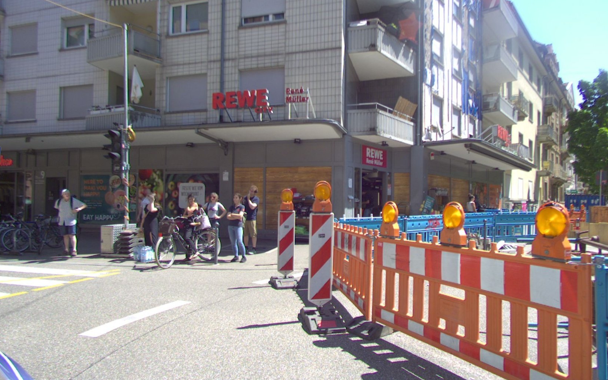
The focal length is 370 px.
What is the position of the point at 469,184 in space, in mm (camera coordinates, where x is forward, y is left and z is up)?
(17748, -8004, 234)

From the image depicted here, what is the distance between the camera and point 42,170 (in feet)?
51.8

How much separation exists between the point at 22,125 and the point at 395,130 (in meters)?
15.1

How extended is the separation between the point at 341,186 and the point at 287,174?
1906 millimetres

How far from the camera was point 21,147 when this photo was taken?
1527 centimetres

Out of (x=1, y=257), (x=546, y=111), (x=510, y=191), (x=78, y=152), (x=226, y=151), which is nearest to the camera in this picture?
(x=1, y=257)

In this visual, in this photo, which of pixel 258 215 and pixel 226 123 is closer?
pixel 258 215

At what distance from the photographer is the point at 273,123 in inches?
418

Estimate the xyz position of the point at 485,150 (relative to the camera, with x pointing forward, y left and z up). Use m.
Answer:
(13.74, -6.79, 1.45)

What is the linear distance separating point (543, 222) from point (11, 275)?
1480 centimetres

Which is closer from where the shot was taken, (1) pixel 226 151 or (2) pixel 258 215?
(2) pixel 258 215

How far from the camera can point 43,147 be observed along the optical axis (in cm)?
1495

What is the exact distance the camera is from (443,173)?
15177 millimetres

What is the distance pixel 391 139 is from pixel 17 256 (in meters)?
11.4

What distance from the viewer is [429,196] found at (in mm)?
13977

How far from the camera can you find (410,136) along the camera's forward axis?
13.5m

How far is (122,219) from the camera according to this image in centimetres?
1456

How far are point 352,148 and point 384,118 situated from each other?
4.63ft

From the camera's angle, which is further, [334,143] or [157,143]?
[157,143]

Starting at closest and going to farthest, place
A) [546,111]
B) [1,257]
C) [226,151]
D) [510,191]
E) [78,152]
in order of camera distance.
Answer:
[1,257]
[226,151]
[78,152]
[510,191]
[546,111]

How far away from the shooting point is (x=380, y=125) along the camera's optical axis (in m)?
12.0

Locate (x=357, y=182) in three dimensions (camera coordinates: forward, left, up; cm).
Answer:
(1226, -179, 25)

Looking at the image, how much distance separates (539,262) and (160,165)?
41.8 ft
